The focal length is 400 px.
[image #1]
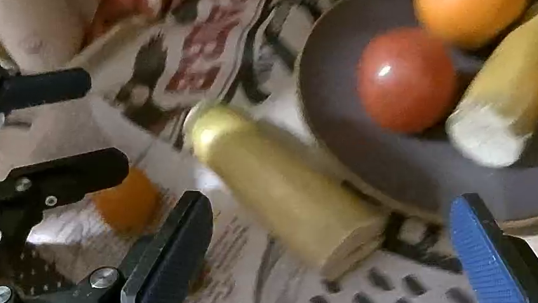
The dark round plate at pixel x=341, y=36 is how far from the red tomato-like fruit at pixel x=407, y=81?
8.4 centimeters
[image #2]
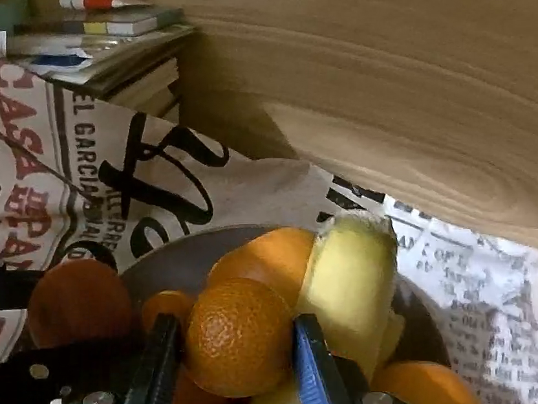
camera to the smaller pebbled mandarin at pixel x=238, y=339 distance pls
10.7 centimeters
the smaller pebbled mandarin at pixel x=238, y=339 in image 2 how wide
3.0 centimeters
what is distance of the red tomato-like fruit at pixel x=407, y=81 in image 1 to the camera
17.1 centimeters
